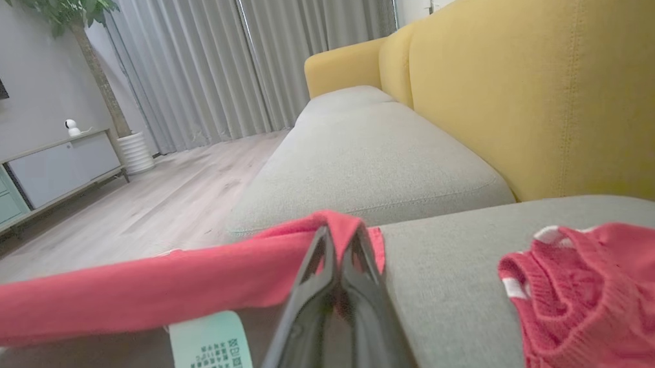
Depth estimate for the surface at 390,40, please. 197 cm.
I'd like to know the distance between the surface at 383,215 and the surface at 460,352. 34 cm.
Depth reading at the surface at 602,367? 14 cm.
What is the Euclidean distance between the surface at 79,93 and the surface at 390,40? 277 cm.
